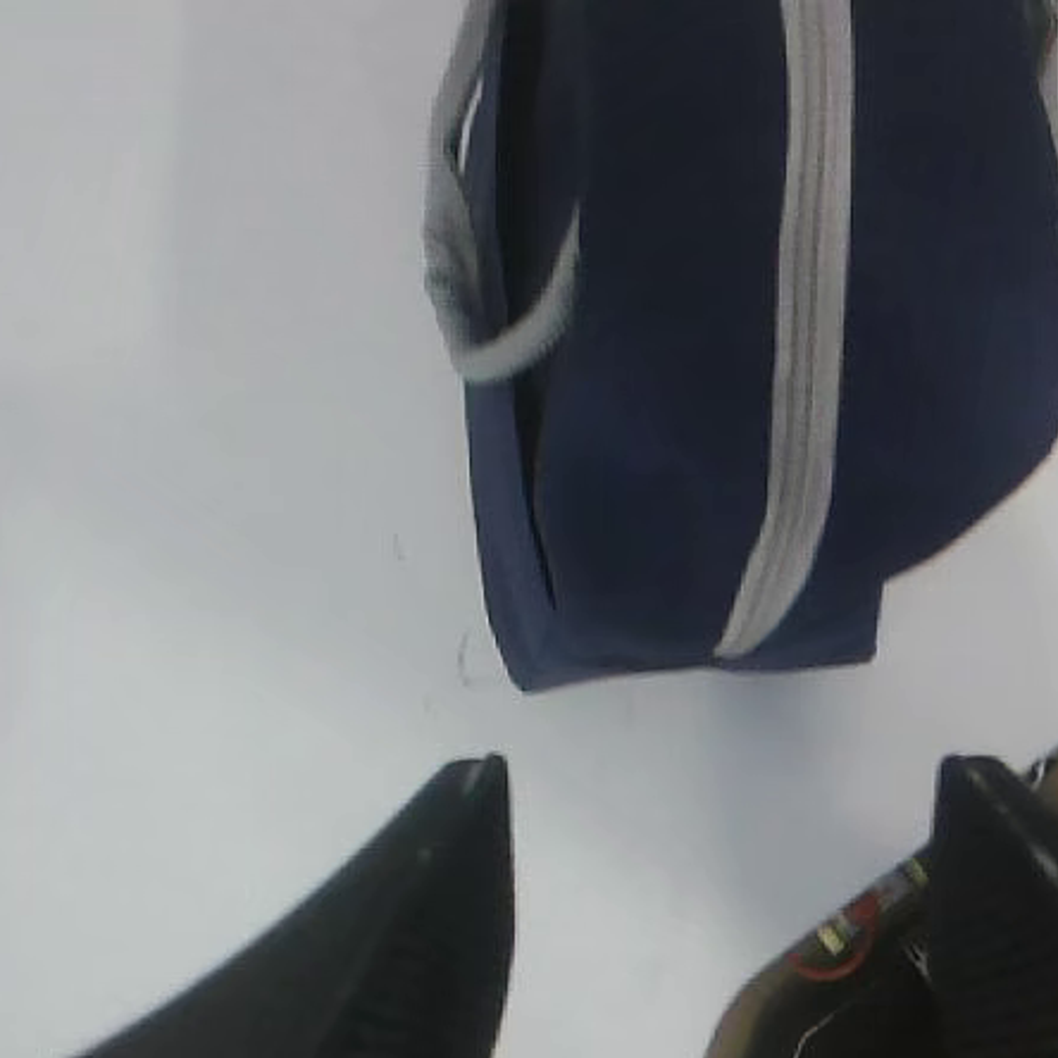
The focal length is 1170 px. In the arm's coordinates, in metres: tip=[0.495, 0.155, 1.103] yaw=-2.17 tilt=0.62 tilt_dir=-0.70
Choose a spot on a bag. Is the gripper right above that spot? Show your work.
Bag: at (758, 165)
Going straight down, the gripper lands at: (646, 831)
Gap right in the picture ≈ 0.015 m
Gap up in the picture ≈ 0.142 m
Picture right, in the arm's axes = (cos(yaw), sin(yaw)) = (cos(-2.17), sin(-2.17)) = (-0.564, -0.826)
Picture up, in the arm's axes = (-sin(yaw), cos(yaw)) = (0.826, -0.564)
Move = gap right × picture right + gap up × picture up = 0.015 × (-0.564, -0.826) + 0.142 × (0.826, -0.564) = (0.109, -0.092) m
Target = tip + move = (0.495, 0.155) + (0.109, -0.092) = (0.604, 0.063) m
Length of the move = √(0.109² + (-0.092)²) = 0.143 m
Lined up (within 0.02 m)? 0.143 ≥ 0.02, so no
